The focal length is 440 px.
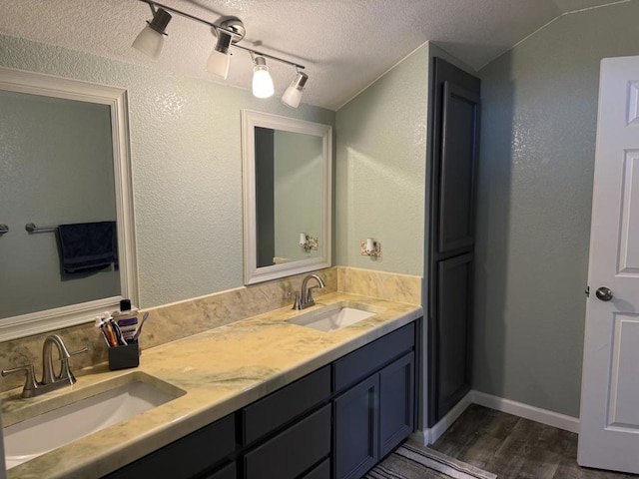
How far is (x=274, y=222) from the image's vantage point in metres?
2.33

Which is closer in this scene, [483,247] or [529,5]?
[529,5]

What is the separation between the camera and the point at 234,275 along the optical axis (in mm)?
2117

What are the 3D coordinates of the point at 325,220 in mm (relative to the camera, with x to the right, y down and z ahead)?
(39, -117, 2623)

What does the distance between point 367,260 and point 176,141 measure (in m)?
1.28

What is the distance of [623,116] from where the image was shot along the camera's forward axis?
203 centimetres

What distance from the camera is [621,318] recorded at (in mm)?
2102

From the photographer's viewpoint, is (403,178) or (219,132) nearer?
(219,132)

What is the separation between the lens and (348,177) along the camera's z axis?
102 inches

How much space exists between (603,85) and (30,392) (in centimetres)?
264

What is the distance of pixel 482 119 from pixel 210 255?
6.09ft

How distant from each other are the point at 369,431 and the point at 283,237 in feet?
3.51

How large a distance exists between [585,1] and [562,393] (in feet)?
7.08

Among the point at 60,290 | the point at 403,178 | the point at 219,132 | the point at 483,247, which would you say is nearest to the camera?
the point at 60,290

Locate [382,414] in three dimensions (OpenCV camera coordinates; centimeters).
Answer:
(31, 85, 212)

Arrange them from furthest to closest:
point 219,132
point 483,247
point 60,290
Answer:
point 483,247 → point 219,132 → point 60,290

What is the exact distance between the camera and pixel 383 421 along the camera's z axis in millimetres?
2133

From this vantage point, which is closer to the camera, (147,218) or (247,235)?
(147,218)

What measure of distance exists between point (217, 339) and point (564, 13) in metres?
2.47

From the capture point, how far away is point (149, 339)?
1.77 meters

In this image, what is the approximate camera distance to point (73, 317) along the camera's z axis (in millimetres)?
1554

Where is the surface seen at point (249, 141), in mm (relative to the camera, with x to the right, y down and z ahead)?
(-341, -476, 2113)

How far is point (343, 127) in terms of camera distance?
260cm
